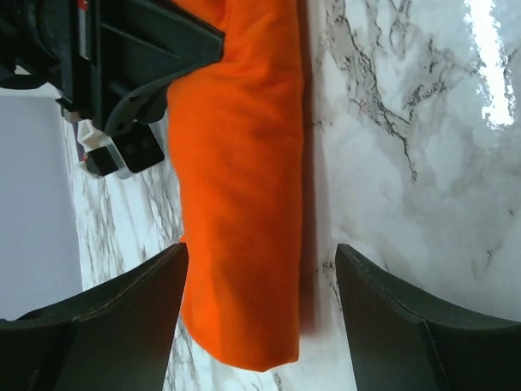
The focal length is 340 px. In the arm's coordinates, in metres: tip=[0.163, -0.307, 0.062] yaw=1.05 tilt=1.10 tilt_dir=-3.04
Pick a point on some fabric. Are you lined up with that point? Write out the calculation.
Fabric: at (235, 111)
Where the gripper would land if lowered vertically: (328, 241)
Gap right in the picture ≈ -0.021 m
Gap up in the picture ≈ 0.064 m
Picture right, in the arm's axes = (cos(yaw), sin(yaw)) = (cos(1.05), sin(1.05)) = (0.498, 0.867)
Picture up, in the arm's axes = (-sin(yaw), cos(yaw)) = (-0.867, 0.498)
Move = gap right · picture right + gap up · picture up = -0.021 · (0.498, 0.867) + 0.064 · (-0.867, 0.498) = (-0.066, 0.014) m
Goal = tip + move = (0.163, -0.307) + (-0.066, 0.014) = (0.097, -0.293) m
Length of the move = √((-0.066)² + 0.014²) = 0.067 m
Lined up (within 0.02 m)? 0.067 ≥ 0.02, so no
